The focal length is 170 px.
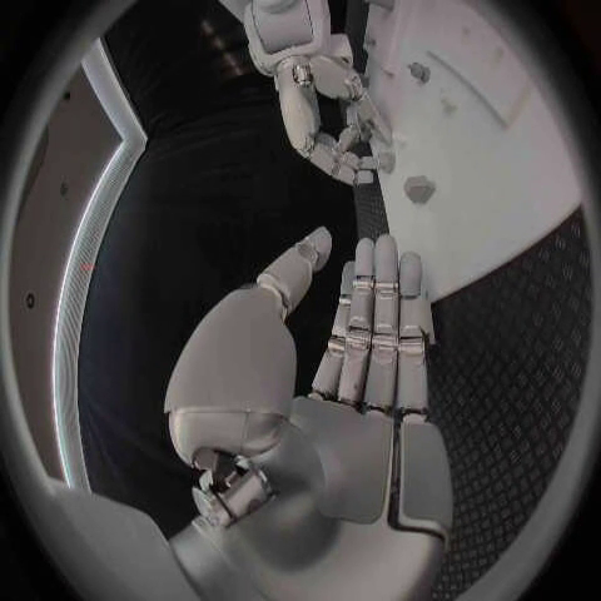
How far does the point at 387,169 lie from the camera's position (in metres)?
0.194

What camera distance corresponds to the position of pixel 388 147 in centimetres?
18.5
